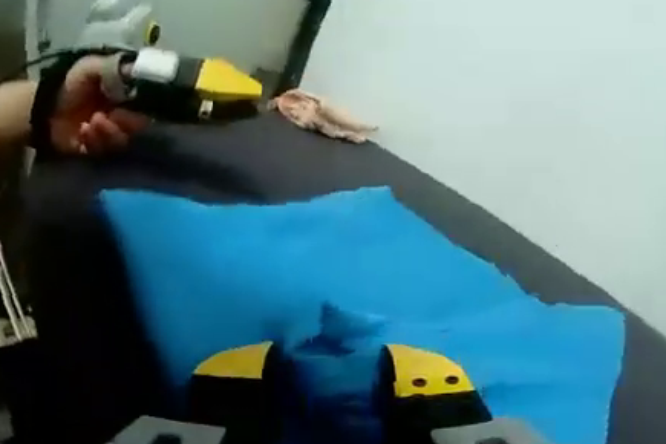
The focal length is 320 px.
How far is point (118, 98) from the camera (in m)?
0.215
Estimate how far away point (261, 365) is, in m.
0.084
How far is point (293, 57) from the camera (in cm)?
96.7
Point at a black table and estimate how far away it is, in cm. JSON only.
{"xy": [228, 159], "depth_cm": 35.2}
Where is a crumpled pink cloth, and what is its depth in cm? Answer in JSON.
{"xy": [320, 114], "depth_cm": 63.7}
